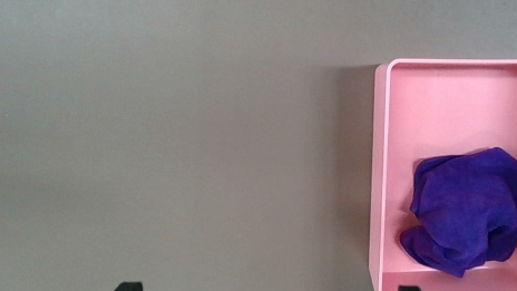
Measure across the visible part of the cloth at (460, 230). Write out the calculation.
Physical size: about 17.3 cm
Opposite edges: (451, 273), (479, 152)
Apparent size = sqrt((479 - 451)^2 + (273 - 152)^2) = 124 px
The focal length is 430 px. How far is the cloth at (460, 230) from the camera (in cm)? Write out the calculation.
Depth = focal length * physical size / apparent size = 430 * 17.3 / 124 = 60.0 cm
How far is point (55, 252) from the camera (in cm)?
59.9
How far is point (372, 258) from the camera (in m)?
0.59
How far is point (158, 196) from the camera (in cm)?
59.0
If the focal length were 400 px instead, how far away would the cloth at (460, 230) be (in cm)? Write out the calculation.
Depth = focal length * physical size / apparent size = 400 * 17.3 / 124 = 55.8 cm
